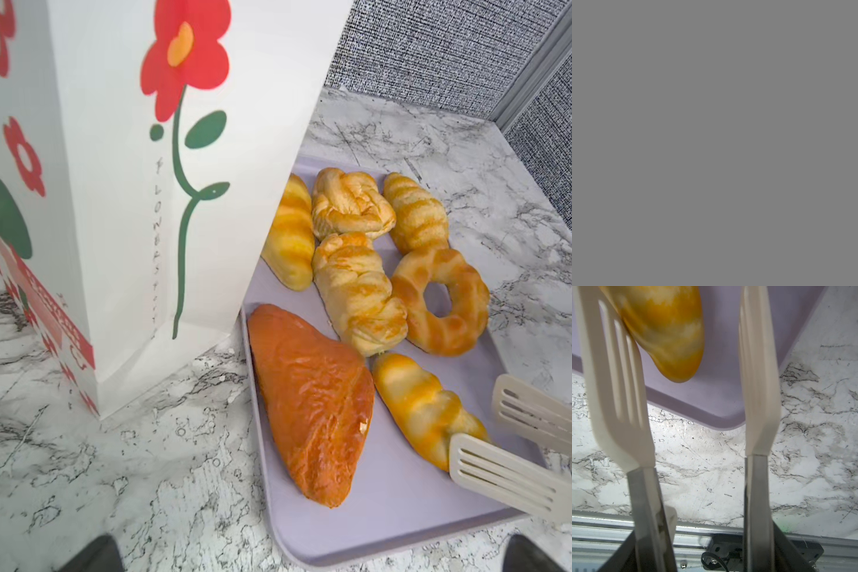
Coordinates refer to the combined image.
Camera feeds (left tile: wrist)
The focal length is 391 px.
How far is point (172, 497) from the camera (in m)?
0.246
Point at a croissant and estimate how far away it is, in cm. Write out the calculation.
Location: (422, 409)
Edges: (398, 426), (443, 388)
Apparent span = sqrt((443 - 398)^2 + (426 - 388)^2) = 59 px
Physical span ≈ 4.6 cm
Distance from the camera = focal length * physical span / apparent span = 391 * 4.6 / 59 = 30.5 cm
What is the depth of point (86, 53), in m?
0.091
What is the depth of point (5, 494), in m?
0.216
